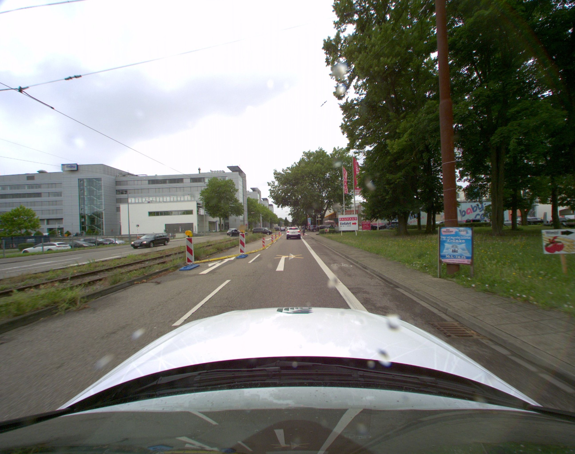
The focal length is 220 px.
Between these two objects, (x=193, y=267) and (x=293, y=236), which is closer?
(x=193, y=267)

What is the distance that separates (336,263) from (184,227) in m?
66.1

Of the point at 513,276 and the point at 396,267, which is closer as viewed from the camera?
the point at 513,276

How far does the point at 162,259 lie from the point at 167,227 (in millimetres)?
60325

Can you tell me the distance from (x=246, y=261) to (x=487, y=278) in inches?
353

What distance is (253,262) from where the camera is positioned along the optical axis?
960cm

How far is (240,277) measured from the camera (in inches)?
266

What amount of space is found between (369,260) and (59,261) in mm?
20036

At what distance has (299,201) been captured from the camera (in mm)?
54844

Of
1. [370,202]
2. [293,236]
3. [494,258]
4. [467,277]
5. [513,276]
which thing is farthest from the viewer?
[293,236]

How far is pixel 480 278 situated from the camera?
4584mm

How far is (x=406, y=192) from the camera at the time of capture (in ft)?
67.8

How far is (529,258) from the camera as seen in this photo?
6011 mm

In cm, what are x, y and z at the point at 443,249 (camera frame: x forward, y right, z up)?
(536, 378, -57)

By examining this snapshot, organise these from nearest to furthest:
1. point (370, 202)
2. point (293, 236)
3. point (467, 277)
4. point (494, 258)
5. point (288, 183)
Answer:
point (467, 277) < point (494, 258) < point (370, 202) < point (293, 236) < point (288, 183)

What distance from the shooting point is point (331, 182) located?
5099 cm

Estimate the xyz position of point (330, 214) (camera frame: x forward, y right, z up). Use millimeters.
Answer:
(72819, 13348, 3631)

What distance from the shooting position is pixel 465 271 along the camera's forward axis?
509 centimetres

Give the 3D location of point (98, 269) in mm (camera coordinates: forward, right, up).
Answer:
(9867, -8842, -2001)

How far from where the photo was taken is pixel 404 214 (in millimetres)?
22157

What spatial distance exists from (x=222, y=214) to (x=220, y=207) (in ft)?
7.12

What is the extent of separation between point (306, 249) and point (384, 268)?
7.85 metres

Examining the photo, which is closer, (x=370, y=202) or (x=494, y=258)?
(x=494, y=258)
